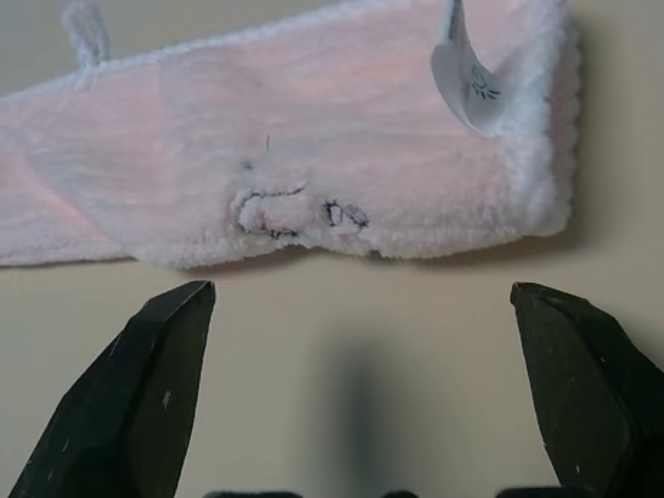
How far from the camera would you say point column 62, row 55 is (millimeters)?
Its depth is about 427 mm.
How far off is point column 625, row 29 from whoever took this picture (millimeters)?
It's roughly 185 mm from the lens.
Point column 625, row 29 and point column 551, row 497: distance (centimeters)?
About 17.0 cm apart.
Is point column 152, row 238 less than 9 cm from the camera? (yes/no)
no
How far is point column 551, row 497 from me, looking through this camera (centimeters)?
It's roughly 6.5 cm from the lens.
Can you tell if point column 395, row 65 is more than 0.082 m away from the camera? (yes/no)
yes
